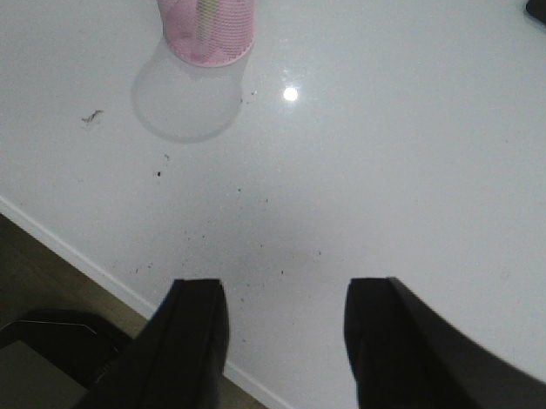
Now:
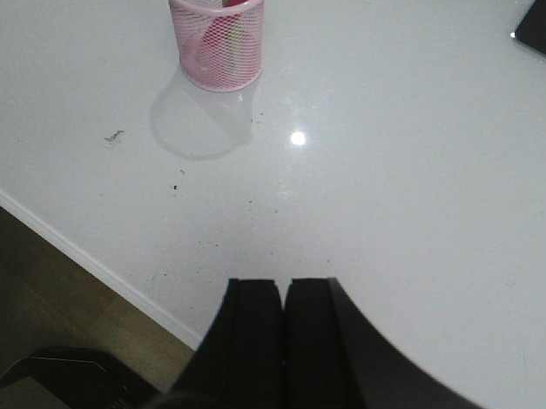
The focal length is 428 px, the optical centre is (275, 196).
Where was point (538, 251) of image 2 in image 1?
[535, 243]
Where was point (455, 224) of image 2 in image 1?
[452, 215]
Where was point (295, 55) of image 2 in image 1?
[289, 25]
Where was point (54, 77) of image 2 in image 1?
[25, 47]
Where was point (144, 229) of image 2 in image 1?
[127, 218]
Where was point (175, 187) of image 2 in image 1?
[159, 173]
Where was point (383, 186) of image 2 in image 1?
[379, 174]
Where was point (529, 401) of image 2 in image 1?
hidden
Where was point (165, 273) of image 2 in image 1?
[150, 266]
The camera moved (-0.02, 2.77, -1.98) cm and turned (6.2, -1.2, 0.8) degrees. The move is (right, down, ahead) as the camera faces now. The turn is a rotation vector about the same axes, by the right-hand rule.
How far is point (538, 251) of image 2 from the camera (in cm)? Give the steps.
Match in image 1: (535, 243)
Lens distortion: small
With the camera's turn undone = (535, 243) rotated by (-6.2, 1.2, -0.8) degrees = (553, 288)
Parallax in y = 288 − 251 = 37 px
Pixels from centre = 288 − 196 = 92 px
Depth = (focal length × move down − pixels from centre × move ahead) / parallax = (428 × 2.77 − 92 × (-1.98)) / 37 = (1185.56 − (-182.16)) / 37 = 1367.72 / 37 = 37.0 cm
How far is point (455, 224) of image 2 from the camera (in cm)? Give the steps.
Match in image 1: (452, 215)
Lens distortion: small
With the camera's turn undone = (452, 215) rotated by (-6.2, 1.2, -0.8) degrees = (465, 260)
Parallax in y = 260 − 224 = 36 px
Pixels from centre = 260 − 196 = 64 px
Depth = (focal length × move down − pixels from centre × move ahead) / parallax = (428 × 2.77 − 64 × (-1.98)) / 36 = (1185.56 − (-126.72)) / 36 = 1312.28 / 36 = 36.5 cm
